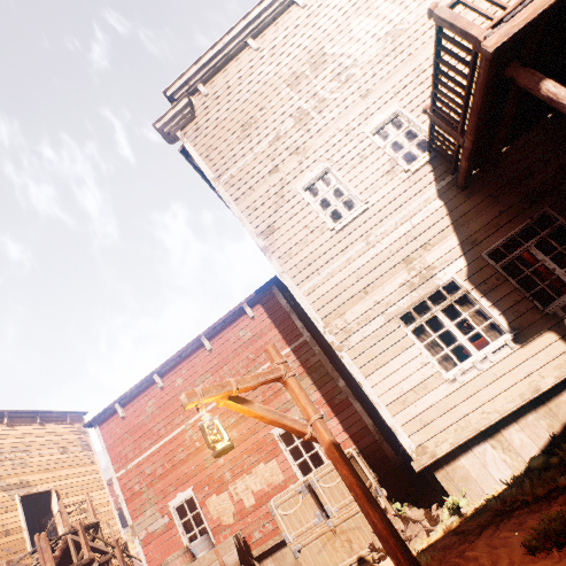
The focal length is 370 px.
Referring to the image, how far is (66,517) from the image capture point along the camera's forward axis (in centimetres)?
1284

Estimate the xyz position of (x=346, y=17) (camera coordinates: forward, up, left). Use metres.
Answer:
(10.48, 6.97, -1.62)

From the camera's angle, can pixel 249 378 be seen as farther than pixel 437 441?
No

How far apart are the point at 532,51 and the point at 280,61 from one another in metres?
6.92

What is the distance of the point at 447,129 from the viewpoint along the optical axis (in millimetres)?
7163

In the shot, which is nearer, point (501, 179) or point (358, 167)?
point (501, 179)

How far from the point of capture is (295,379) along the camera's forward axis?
4759 millimetres

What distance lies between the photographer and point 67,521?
502 inches

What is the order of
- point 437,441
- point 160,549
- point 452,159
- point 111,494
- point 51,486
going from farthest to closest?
point 111,494
point 51,486
point 160,549
point 452,159
point 437,441

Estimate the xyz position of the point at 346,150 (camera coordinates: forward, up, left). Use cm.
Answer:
(912, 309, -146)

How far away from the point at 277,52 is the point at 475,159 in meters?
6.56

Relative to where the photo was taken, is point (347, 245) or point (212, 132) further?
point (212, 132)

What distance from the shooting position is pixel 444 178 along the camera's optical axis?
8.15m

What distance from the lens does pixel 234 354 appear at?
451 inches

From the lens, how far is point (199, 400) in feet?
12.2

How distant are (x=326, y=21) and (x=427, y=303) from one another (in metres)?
8.31

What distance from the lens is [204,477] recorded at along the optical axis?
10437 millimetres

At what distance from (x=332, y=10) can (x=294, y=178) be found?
201 inches

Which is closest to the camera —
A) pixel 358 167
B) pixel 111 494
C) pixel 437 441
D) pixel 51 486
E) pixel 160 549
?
pixel 437 441

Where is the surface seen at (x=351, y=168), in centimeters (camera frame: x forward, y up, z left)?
(892, 263, -157)

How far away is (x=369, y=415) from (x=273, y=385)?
2827 mm

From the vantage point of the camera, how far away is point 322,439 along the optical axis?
4369 mm

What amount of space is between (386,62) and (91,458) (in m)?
21.2
